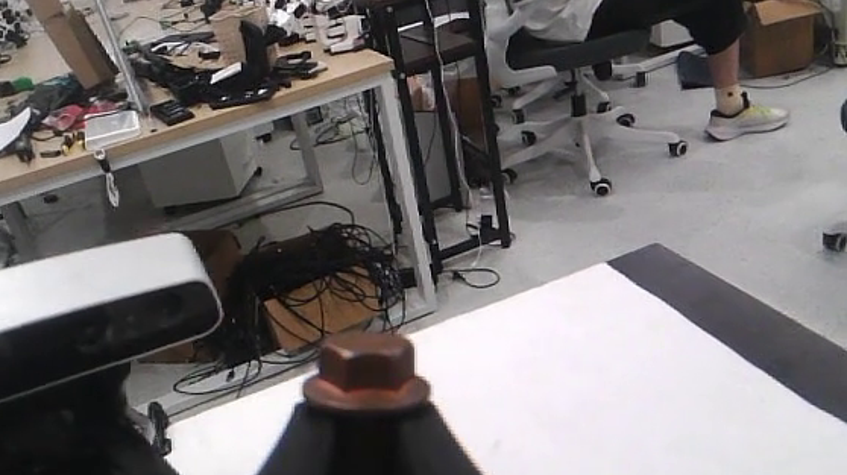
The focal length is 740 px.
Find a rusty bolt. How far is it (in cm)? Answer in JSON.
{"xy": [366, 372], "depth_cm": 10.9}
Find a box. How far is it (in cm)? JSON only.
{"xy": [777, 41], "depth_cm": 297.3}
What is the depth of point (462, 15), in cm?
222.6
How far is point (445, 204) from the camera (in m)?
2.687
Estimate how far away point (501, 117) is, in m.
3.263
